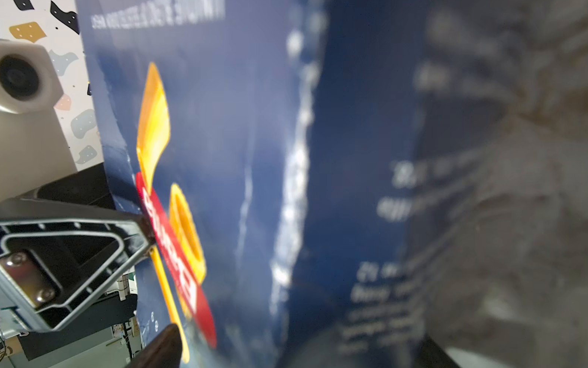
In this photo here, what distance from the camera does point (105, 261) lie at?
121 mm

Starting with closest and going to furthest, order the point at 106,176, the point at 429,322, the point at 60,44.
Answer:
the point at 429,322, the point at 106,176, the point at 60,44

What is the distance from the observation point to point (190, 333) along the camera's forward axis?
10.3 centimetres

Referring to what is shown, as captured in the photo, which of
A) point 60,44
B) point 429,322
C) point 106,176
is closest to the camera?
point 429,322

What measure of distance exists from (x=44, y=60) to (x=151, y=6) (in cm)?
14.1

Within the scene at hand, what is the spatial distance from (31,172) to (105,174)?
35 mm

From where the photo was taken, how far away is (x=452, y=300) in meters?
0.080

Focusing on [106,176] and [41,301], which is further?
[106,176]

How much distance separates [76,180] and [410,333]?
0.191 m

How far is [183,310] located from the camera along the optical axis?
0.345 ft

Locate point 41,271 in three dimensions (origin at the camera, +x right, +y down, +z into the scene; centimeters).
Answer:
(-12.4, 4.0, 11.9)

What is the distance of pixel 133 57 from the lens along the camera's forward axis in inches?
3.18

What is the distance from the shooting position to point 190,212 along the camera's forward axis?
0.255 feet

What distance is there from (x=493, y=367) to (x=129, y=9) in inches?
5.72

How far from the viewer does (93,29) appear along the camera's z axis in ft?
0.387

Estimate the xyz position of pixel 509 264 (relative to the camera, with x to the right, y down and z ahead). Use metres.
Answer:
(0.058, 0.020, 0.068)

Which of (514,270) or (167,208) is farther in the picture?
(167,208)

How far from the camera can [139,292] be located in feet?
0.559

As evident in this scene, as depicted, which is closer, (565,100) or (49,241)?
(565,100)

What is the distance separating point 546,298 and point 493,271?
0.011 meters

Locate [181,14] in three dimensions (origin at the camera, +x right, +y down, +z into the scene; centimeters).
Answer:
(-2.4, -3.3, 5.4)

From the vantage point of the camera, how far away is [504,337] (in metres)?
0.070

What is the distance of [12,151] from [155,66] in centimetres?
13.1
